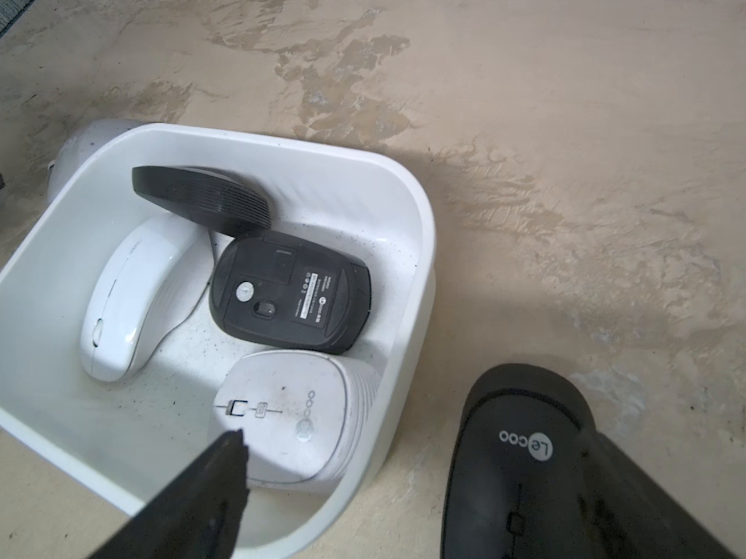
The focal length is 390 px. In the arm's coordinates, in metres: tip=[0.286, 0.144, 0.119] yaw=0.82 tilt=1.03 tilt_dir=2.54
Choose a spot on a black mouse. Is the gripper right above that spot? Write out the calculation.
Black mouse: pixel (515, 468)
Spot straight below the gripper: (456, 473)
Gap right in the image: about 0.025 m
Gap up in the image: about 0.001 m
Image right, in the arm's axes = (cos(yaw), sin(yaw)) = (cos(0.82), sin(0.82)) = (0.682, 0.731)
Image up, in the arm's axes = (-sin(yaw), cos(yaw)) = (-0.731, 0.682)
Move = gap right * image right + gap up * image up = 0.025 * (0.682, 0.731) + 0.001 * (-0.731, 0.682) = (0.016, 0.019) m
Target = tip + move = (0.286, 0.144) + (0.016, 0.019) = (0.302, 0.163) m
Length of the move = sqrt(0.016^2 + 0.019^2) = 0.025 m
Lined up (within 0.02 m)? 0.025 >= 0.02, so no
